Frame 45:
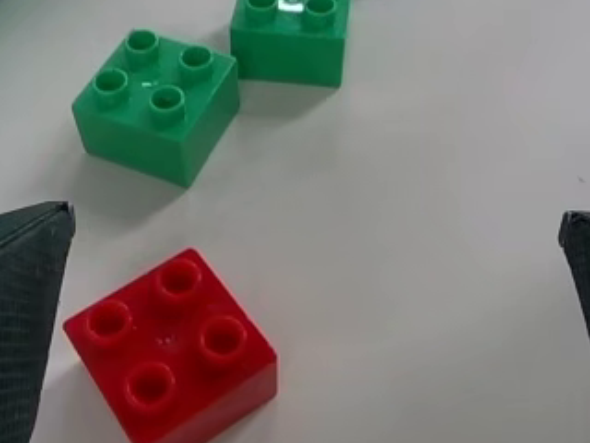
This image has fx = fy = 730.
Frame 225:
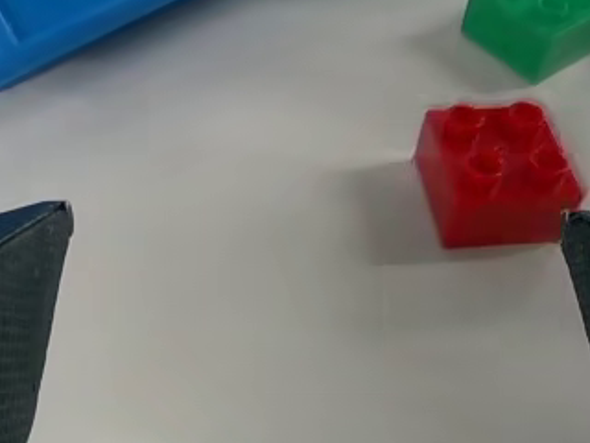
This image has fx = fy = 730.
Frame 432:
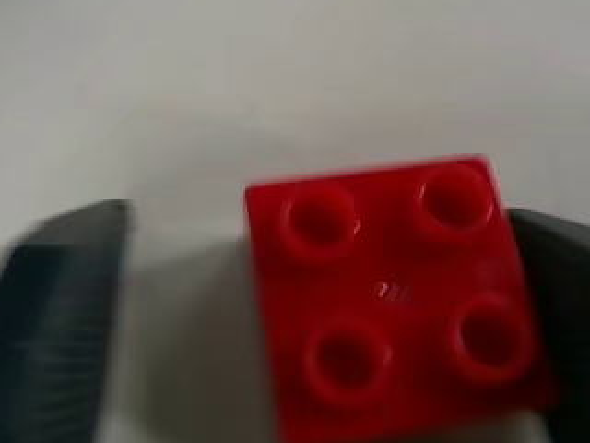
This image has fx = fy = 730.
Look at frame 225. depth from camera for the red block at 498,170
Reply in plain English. Somewhere near 17.5 centimetres.
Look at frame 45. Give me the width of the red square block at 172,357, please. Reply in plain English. Roughly 3.1 centimetres.
